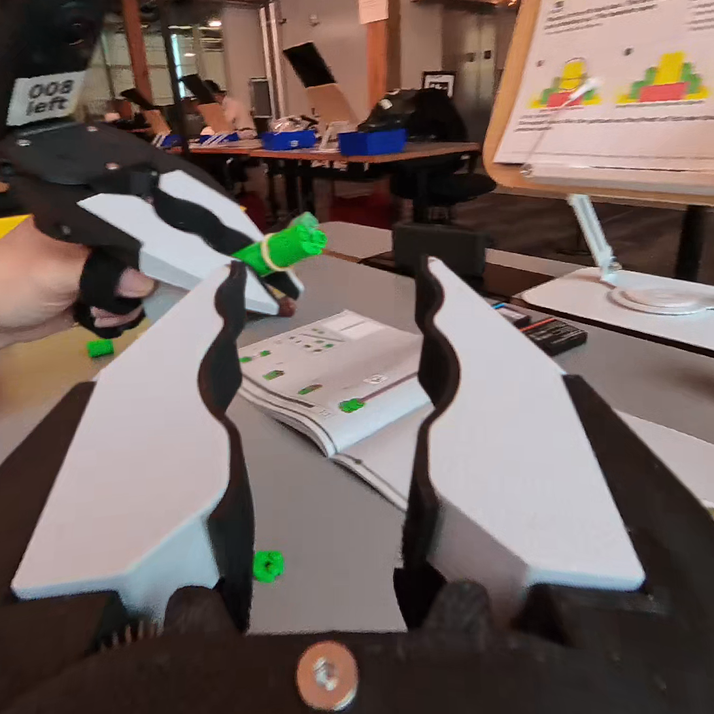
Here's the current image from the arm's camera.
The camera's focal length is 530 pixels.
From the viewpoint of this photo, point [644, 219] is 4.06 meters away.
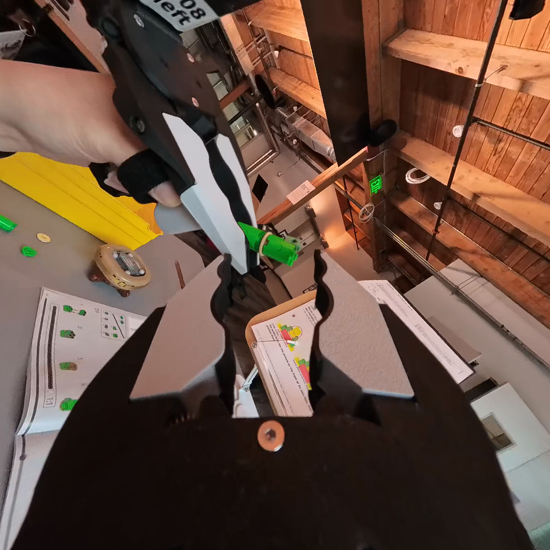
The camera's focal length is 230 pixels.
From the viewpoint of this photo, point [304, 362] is 0.48 meters away.
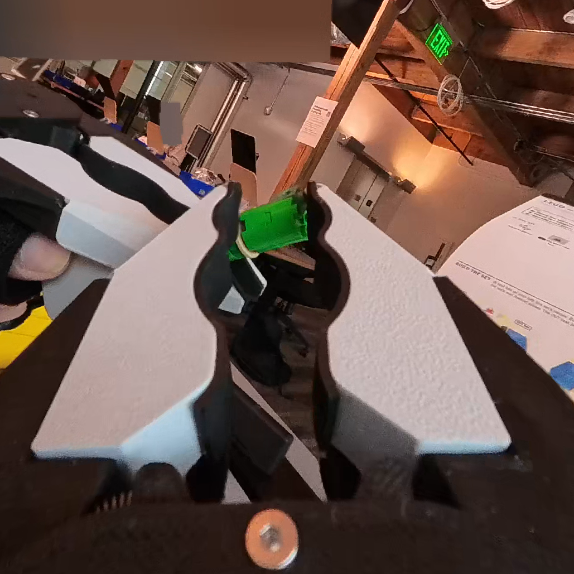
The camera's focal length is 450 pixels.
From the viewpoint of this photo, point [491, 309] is 0.50 meters away.
